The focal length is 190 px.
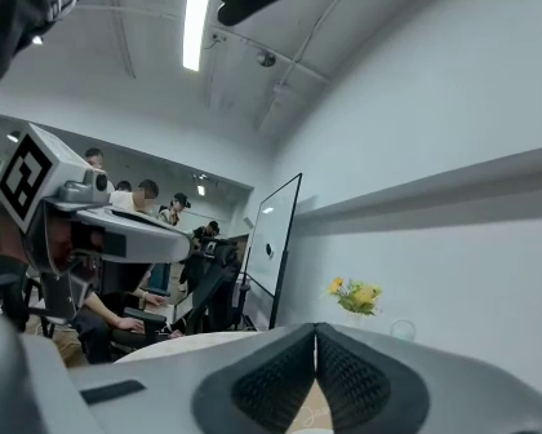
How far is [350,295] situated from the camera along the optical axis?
628 millimetres

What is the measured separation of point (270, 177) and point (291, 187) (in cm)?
172.9

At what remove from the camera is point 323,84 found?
79.59 inches

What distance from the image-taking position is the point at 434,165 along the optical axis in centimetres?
54.4

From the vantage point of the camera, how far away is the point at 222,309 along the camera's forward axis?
1617 mm

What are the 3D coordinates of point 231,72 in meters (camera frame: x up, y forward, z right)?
(1.991, 2.438, -0.621)

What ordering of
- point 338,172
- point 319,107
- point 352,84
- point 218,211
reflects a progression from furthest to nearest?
point 218,211 → point 319,107 → point 352,84 → point 338,172

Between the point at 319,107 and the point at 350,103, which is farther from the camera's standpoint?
the point at 319,107

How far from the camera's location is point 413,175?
2.060ft

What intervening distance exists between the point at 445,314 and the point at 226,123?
12.422 ft

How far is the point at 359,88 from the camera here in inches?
48.85

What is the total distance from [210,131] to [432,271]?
3571 millimetres

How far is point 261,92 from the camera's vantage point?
269.7cm

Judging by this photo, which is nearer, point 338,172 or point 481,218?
point 481,218

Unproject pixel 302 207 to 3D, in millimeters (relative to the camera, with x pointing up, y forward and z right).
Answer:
(83, 1604, 260)

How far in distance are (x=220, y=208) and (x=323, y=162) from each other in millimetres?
4952

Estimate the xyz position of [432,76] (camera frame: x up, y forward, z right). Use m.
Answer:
(0.688, 0.605, 0.714)

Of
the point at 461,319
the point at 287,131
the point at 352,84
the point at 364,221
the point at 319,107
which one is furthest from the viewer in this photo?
the point at 287,131

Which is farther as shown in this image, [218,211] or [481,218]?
[218,211]

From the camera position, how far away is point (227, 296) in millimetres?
1643

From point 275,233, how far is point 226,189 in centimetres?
414.3

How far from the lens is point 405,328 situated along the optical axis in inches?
17.96

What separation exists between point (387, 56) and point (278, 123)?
7.454 ft
